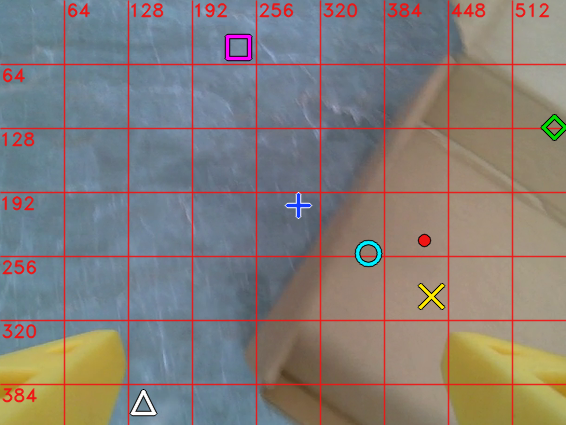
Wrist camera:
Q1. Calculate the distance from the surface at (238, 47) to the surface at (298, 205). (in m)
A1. 0.101 m.

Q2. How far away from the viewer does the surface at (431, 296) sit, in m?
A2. 0.194 m.

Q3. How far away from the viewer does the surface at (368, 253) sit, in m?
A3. 0.195 m.

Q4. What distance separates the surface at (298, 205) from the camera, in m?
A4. 0.197 m.

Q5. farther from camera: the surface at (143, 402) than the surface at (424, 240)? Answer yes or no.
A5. No.

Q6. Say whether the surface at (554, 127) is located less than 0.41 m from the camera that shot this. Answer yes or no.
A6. Yes.

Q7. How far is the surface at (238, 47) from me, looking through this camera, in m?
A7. 0.214 m.

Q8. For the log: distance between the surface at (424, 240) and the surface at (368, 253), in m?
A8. 0.033 m.

